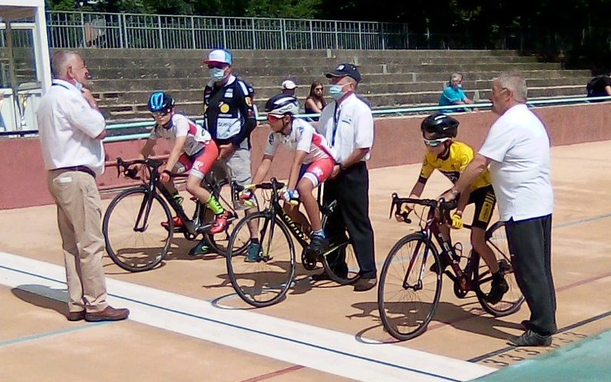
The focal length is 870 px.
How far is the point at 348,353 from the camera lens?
5566mm

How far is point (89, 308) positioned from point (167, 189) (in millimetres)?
1818

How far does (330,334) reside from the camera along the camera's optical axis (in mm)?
5961

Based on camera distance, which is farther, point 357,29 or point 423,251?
point 357,29

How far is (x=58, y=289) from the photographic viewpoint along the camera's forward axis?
7336mm

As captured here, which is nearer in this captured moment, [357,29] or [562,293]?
[562,293]

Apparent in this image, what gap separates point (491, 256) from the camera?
20.2 feet

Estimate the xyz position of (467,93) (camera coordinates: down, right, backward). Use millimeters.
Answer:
(-2687, 4489, -24000)

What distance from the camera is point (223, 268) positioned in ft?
26.2

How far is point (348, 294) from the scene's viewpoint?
7.05m

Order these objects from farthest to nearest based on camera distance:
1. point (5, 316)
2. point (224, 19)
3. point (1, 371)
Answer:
point (224, 19) > point (5, 316) > point (1, 371)

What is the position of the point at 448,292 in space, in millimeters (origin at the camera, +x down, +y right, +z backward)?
(826, 1170, -7098)

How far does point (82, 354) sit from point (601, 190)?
891cm

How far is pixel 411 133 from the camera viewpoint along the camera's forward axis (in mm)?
15656

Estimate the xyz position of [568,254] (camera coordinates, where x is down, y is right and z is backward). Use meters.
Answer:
(0.61, 2.55, -8.42)

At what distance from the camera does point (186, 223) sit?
802 cm

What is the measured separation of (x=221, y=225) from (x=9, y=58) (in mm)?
7045

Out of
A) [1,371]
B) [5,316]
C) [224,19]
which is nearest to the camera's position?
[1,371]

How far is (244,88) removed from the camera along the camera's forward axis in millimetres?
8062

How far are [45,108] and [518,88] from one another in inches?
128

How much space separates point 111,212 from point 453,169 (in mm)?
3176

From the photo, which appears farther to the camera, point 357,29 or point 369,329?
point 357,29

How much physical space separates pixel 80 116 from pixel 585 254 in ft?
16.5
